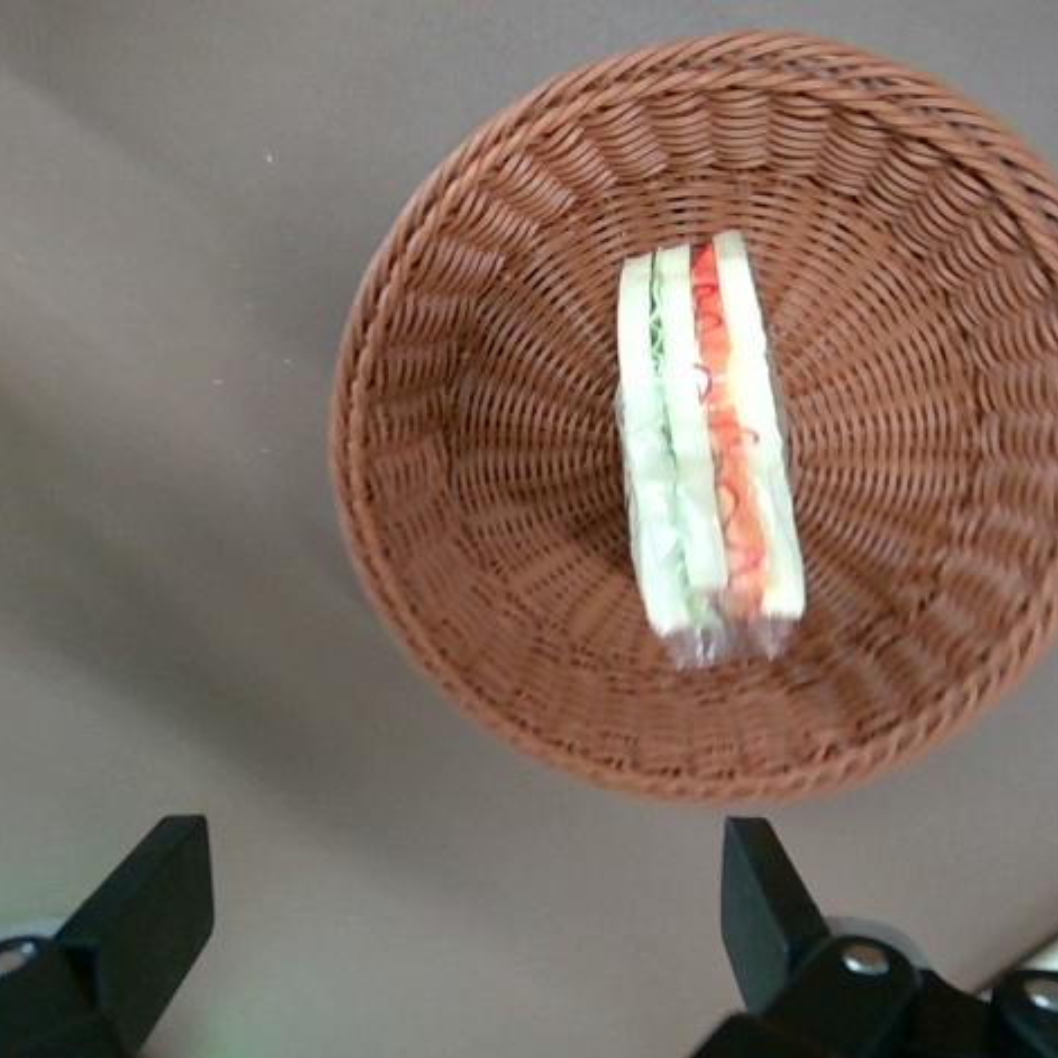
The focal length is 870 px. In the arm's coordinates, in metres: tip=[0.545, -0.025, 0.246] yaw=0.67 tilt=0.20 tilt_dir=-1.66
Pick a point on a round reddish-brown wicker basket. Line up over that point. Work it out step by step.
Round reddish-brown wicker basket: at (944, 320)
Spot straight below the gripper: (580, 511)
Offset right in the picture ~ 0.142 m
Offset up in the picture ~ 0.080 m
Picture right, in the arm's axes = (cos(yaw), sin(yaw)) = (cos(0.67), sin(0.67)) = (0.784, 0.621)
Picture up, in the arm's axes = (-sin(yaw), cos(yaw)) = (-0.621, 0.784)
Move = offset right * picture right + offset up * picture up = 0.142 * (0.784, 0.621) + 0.080 * (-0.621, 0.784) = (0.062, 0.151) m
Goal = tip + move = (0.545, -0.025) + (0.062, 0.151) = (0.607, 0.126) m
Distance to move = sqrt(0.062**2 + 0.151**2) = 0.163 m
Lined up before the move (within 0.02 m)? 0.163 >= 0.02, so no
